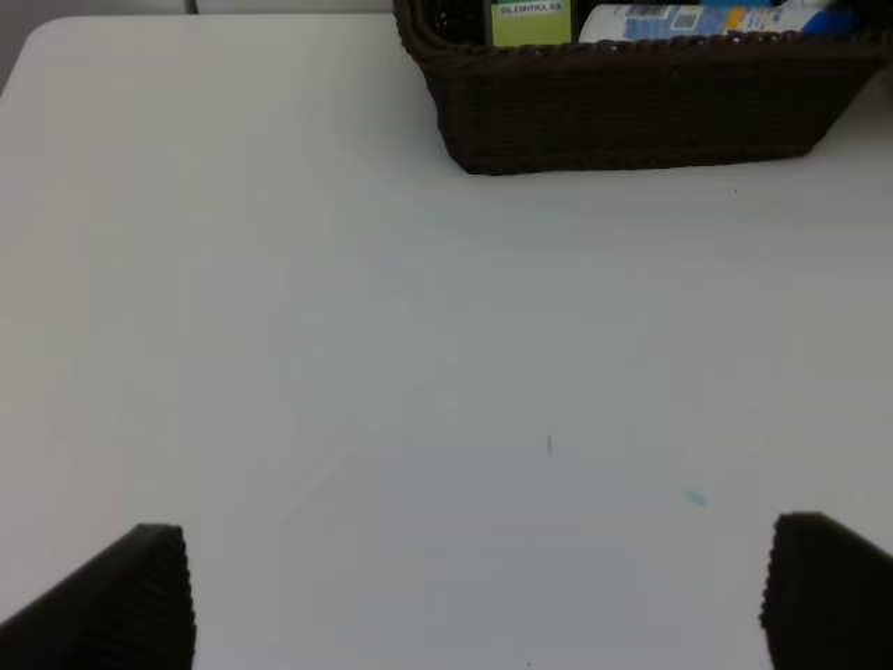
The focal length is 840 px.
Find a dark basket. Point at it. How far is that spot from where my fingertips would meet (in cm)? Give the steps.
Where the fingertips would meet: at (477, 547), depth ≈ 12.4 cm
Dark basket: at (628, 113), depth ≈ 53.2 cm
Ahead = object depth - fingertip depth = 53.2 - 12.4 = 40.8 cm
Right of the fingertips ≈ 10.6 cm
Down from the fingertips ≈ -17.2 cm
Distance = √(ahead² + right² + down²) = √(40.8² + 10.6² + (-17.2)²) = 45.5 cm
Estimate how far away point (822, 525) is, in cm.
11.3
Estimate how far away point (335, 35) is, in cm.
67.2
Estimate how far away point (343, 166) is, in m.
0.583
